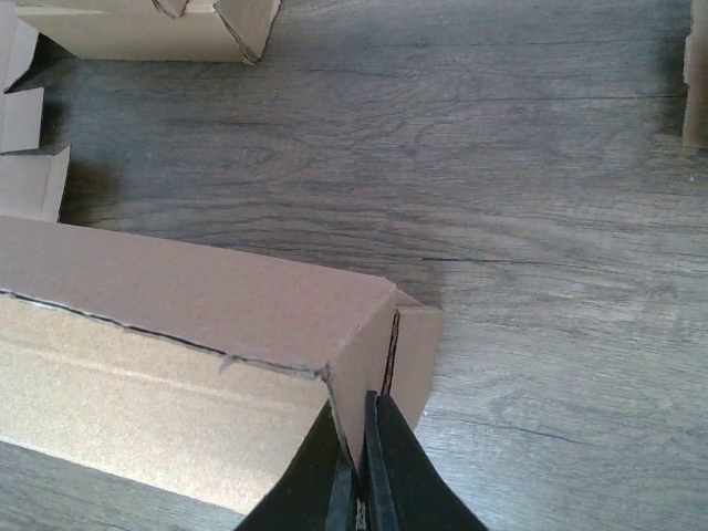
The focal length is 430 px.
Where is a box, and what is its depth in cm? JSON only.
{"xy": [134, 30], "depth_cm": 32.3}
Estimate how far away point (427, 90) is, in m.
0.306
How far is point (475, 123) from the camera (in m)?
0.295
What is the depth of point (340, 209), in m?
0.312
